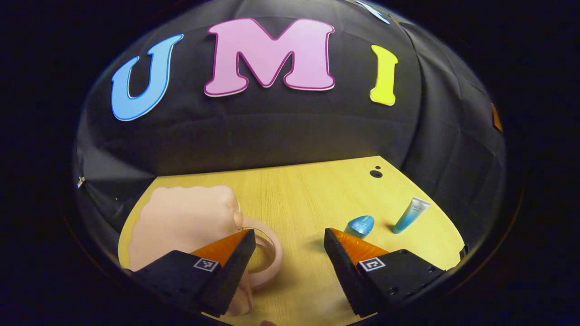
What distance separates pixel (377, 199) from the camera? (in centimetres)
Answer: Somewhere near 40.5 centimetres.
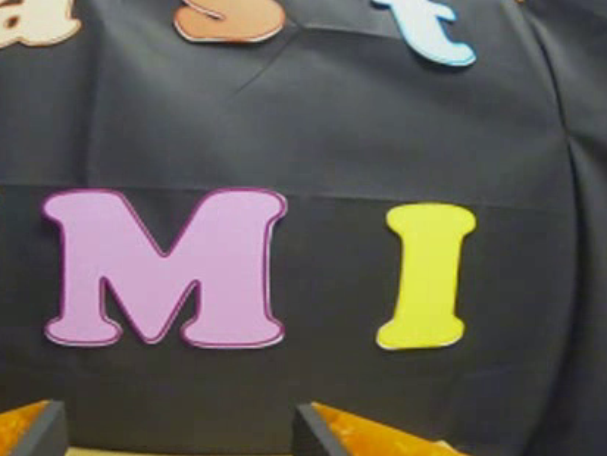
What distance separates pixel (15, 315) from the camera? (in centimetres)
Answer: Somewhere near 56.5 centimetres.
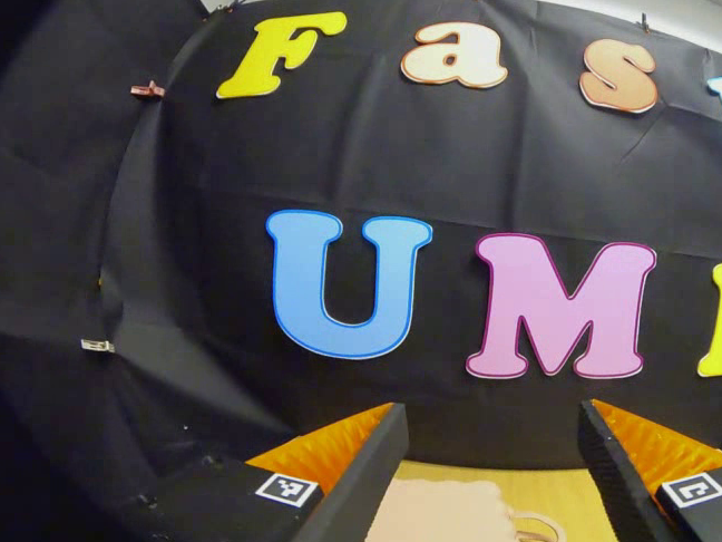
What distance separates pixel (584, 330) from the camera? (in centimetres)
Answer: Somewhere near 56.8 centimetres.
